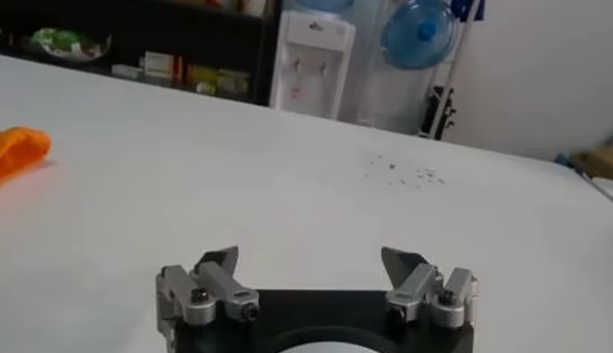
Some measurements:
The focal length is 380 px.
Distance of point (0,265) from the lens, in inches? 10.6 in
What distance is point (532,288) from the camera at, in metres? 0.367 m
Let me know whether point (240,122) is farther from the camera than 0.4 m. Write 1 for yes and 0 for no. 1
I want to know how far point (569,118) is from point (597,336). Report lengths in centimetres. 194.2 cm
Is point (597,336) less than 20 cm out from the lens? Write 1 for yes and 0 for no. 0
